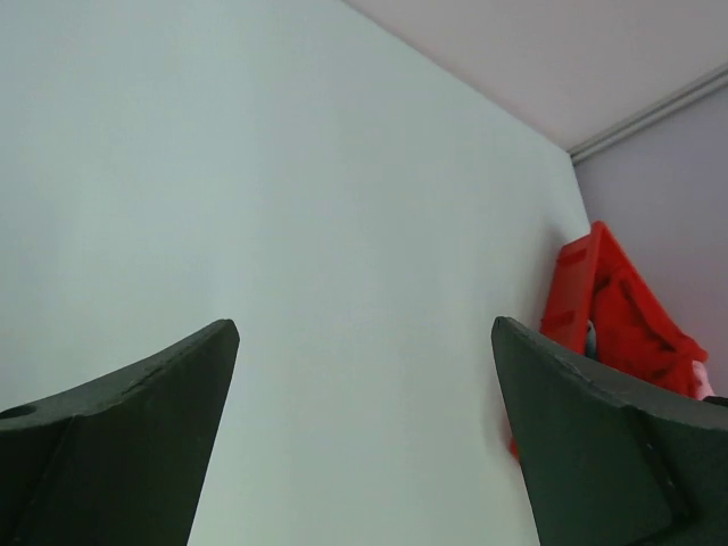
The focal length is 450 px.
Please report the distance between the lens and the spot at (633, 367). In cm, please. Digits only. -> 69
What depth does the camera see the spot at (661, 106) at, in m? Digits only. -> 0.83
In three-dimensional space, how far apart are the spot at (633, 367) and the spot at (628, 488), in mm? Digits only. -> 733
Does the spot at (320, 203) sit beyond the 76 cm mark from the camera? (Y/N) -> N
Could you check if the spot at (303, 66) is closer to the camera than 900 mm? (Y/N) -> Y
